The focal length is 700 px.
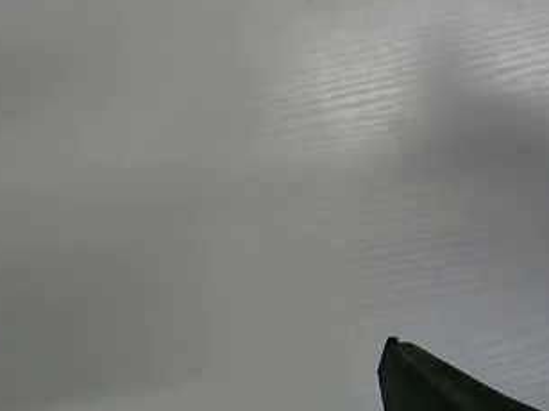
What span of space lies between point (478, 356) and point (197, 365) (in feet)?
0.415

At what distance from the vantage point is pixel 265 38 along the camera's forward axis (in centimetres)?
28.9

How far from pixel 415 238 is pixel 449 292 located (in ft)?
0.096

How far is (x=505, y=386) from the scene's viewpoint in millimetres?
323

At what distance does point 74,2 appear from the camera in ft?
0.910

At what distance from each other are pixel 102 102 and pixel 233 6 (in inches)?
2.55

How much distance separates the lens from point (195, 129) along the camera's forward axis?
29.0 centimetres

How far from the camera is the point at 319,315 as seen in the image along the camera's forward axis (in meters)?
0.308

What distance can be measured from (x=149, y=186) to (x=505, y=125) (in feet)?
0.495

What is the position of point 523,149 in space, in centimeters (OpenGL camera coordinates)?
(10.4, 2.3, -30.8)

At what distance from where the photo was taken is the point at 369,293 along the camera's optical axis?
0.309 meters

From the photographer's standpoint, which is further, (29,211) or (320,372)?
(320,372)

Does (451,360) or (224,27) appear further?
(451,360)

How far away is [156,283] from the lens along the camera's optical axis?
0.973ft

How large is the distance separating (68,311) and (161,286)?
4.2cm

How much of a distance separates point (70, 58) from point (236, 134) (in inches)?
2.89

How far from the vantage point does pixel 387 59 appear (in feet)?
0.971

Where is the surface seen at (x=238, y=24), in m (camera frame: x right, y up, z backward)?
(-0.015, 0.072, -0.287)

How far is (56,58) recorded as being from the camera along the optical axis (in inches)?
10.99

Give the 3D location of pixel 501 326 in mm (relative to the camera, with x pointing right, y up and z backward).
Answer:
(101, -54, -319)

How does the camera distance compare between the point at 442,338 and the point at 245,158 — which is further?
the point at 442,338
